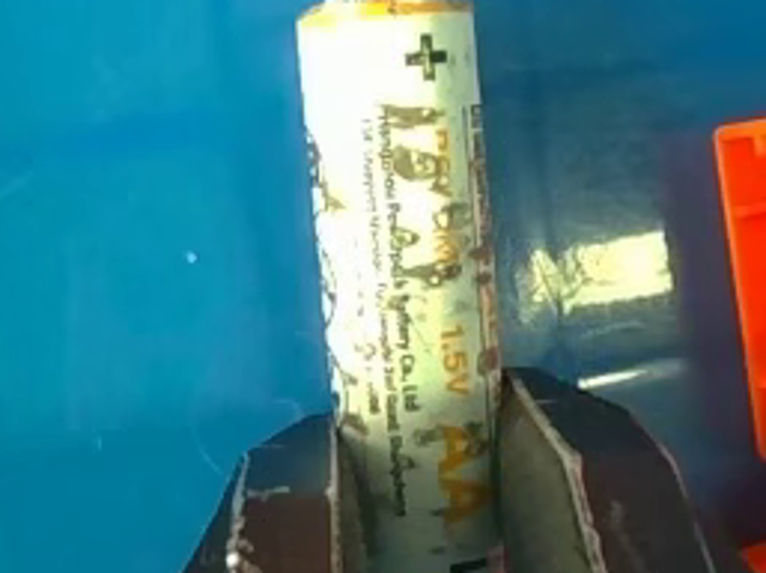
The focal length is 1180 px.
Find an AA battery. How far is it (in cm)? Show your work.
Position in the image: (400, 258)
Edge pixels: (323, 304), (492, 289)
Size in pixels = sqrt((492 - 323)^2 + (304 - 289)^2) = 170 px
Actual size: about 1.4 cm
Distance = focal length * actual size / size in pixels = 1180 * 1.4 / 170 = 9.7 cm
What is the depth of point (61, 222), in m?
0.113
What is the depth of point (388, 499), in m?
0.097
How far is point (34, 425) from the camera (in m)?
0.115
